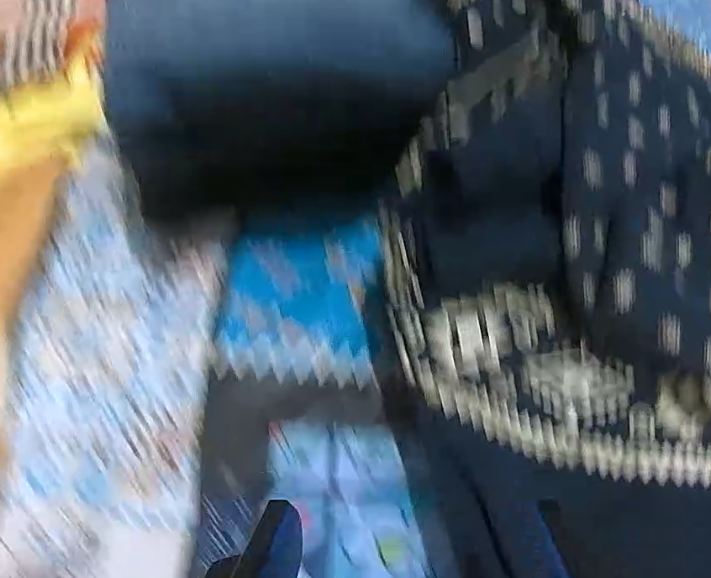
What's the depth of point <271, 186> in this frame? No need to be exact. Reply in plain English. From where the picture was taken, point <271, 186> is about 29 centimeters away.
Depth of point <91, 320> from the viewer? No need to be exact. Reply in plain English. In camera coordinates, point <91, 320> has a depth of 24 centimeters.
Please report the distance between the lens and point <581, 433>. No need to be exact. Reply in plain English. The distance from the camera to point <581, 433> comes out to 19 centimeters.
